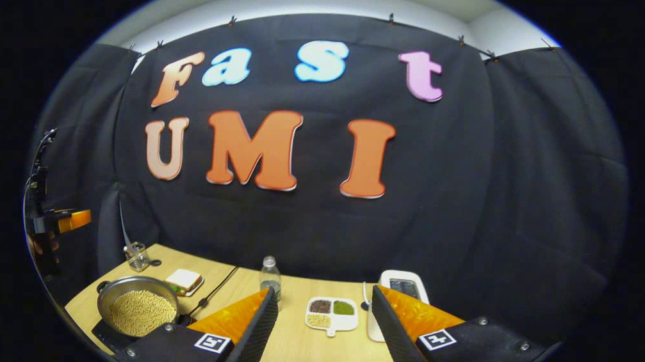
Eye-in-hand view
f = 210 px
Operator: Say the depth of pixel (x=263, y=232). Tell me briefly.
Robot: Looks like 80 cm.
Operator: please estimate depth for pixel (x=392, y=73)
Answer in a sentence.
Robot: I'd say 71 cm.
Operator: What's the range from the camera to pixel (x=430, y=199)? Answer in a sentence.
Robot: It's roughly 75 cm from the lens.
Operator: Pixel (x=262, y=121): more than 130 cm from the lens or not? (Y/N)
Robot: N
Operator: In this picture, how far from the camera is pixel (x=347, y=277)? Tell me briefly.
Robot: Maybe 81 cm.
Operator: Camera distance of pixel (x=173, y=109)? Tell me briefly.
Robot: 74 cm or so.
